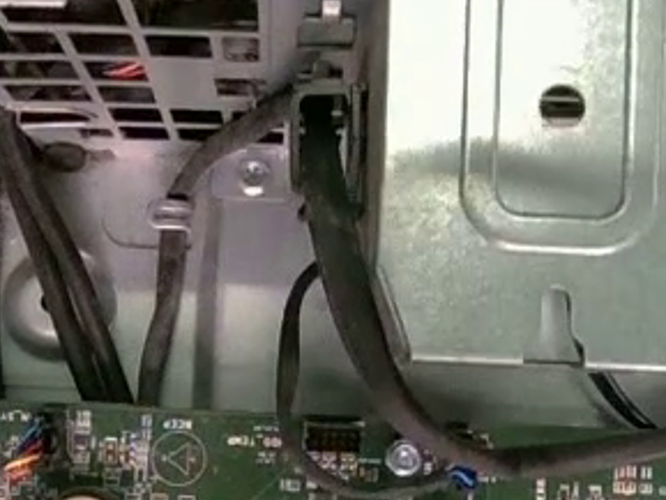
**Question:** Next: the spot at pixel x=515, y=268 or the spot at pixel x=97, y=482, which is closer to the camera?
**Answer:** spot at pixel x=515, y=268

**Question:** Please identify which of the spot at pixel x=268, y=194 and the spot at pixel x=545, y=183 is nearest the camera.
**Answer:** spot at pixel x=545, y=183

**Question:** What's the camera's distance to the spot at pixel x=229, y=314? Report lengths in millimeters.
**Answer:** 221

